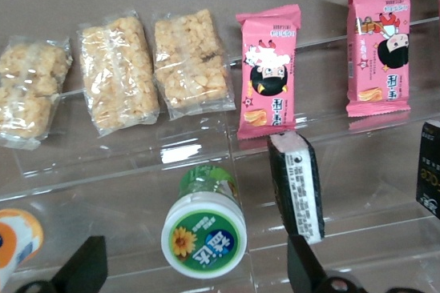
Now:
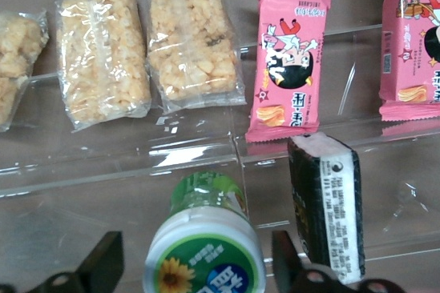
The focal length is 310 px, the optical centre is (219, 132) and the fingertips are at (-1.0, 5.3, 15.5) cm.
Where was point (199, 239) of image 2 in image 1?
[198, 213]
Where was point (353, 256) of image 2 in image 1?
[314, 223]
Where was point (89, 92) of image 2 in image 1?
[109, 105]
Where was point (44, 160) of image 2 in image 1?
[75, 160]
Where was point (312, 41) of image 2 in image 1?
[286, 56]
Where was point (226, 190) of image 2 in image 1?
[220, 179]
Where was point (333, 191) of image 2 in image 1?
[296, 177]
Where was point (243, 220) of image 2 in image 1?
[230, 200]
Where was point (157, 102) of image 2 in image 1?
[164, 109]
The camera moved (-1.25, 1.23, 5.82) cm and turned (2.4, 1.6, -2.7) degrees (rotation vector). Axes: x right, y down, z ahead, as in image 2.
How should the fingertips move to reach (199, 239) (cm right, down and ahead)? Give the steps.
Same point in image 1: (198, 213)
Lens distortion: small
Without the rotation = (198, 213) rotated by (-2.4, -1.6, 2.7) degrees = (185, 226)
Parallax in x = 185 - 199 = -14 px
Pixels from centre = 185 - 219 = -34 px
Depth = (focal length * move right - pixels from centre * move ahead) / parallax = (310 * (-1.25) - (-34) * 5.82) / (-14) = (-387.5 - (-197.88)) / (-14) = -189.62 / (-14) = 13.5 cm
Right of the camera = (x - centre x) * depth / focal length = (199 - 219) * 13.5 / 310 = -0.9 cm
Down from the camera = (y - centre y) * depth / focal length = (239 - 132) * 13.5 / 310 = 4.7 cm
Offset = (right, down, depth) - fingertips = (-0.9, 4.7, 13.5) - (-1.0, 5.3, 15.5) = (0.1, -0.6, -2.0) cm
Between the fingers? yes
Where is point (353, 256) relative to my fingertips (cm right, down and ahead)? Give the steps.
Same point in image 1: (314, 223)
Lens distortion: small
Without the rotation = (314, 223) rotated by (-2.4, -1.6, 2.7) degrees = (301, 241)
Parallax in x = 301 - 353 = -52 px
Pixels from centre = 301 - 219 = 82 px
Depth = (focal length * move right - pixels from centre * move ahead) / parallax = (310 * (-1.25) - 82 * 5.82) / (-52) = (-387.5 - 477.24) / (-52) = -864.74 / (-52) = 16.6 cm
Right of the camera = (x - centre x) * depth / focal length = (353 - 219) * 16.6 / 310 = 7.2 cm
Down from the camera = (y - centre y) * depth / focal length = (256 - 132) * 16.6 / 310 = 6.6 cm
Offset = (right, down, depth) - fingertips = (7.2, 6.6, 16.6) - (-1.0, 5.3, 15.5) = (8.2, 1.3, 1.1) cm
Between the fingers? no
